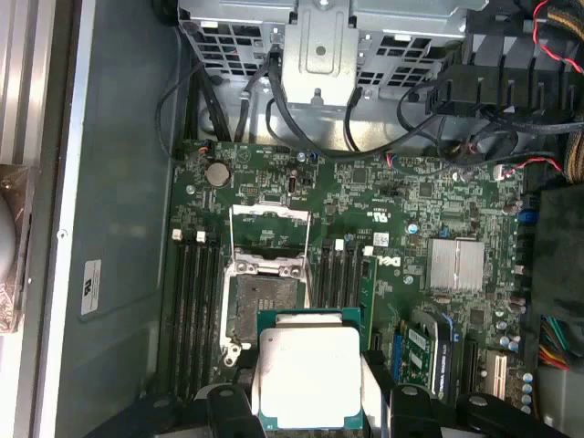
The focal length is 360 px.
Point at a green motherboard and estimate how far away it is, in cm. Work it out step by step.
Position in the image: (400, 237)
Edge pixels: (165, 268), (513, 282)
Apparent span = √((513 - 165)² + (282 - 268)²) = 348 px
Actual span ≈ 30.2 cm
Distance = focal length · actual span / apparent span = 360 · 30.2 / 348 = 31.2 cm
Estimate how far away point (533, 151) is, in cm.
30.9
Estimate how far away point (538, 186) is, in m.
0.292
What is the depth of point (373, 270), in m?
0.308
